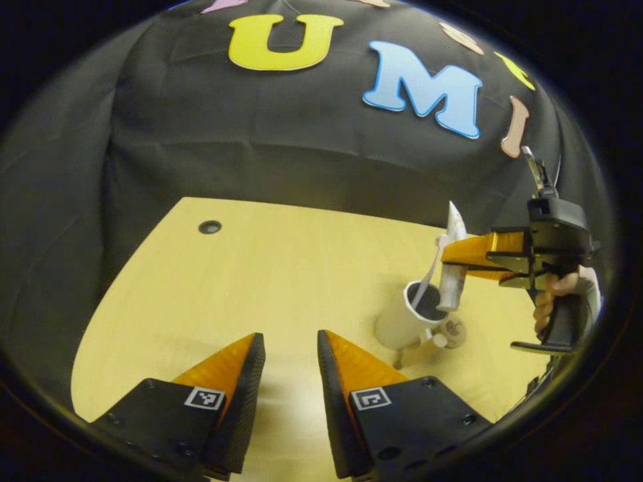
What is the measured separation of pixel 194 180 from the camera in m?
0.649

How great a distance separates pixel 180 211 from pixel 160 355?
0.490 metres

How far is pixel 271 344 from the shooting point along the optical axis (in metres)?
0.291

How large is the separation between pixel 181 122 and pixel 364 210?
2.414 feet

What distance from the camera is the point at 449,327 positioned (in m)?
0.371

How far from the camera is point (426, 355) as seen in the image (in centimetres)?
23.7

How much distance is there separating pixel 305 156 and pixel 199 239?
0.414 m

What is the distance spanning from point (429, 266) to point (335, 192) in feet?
1.284

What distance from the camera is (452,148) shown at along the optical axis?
1.843 ft

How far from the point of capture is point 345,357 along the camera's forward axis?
0.109m

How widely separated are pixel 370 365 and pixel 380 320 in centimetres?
28.1

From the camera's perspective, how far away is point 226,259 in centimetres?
42.7

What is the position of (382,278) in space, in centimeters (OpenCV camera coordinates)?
(14.2, 9.6, 47.5)

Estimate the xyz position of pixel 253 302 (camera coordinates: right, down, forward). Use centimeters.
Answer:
(-11.9, 12.5, 35.3)

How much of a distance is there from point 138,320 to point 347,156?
2.323 ft

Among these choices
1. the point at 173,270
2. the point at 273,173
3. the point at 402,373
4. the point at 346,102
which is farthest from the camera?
the point at 273,173

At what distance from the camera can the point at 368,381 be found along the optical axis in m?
0.082

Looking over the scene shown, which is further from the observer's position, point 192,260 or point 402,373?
point 192,260

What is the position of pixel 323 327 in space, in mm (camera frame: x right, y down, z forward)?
(8, 166, 340)

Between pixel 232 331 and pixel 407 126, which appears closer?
pixel 232 331

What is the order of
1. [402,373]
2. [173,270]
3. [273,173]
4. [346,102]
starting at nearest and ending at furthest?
[402,373] → [173,270] → [346,102] → [273,173]

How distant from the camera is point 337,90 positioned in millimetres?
479
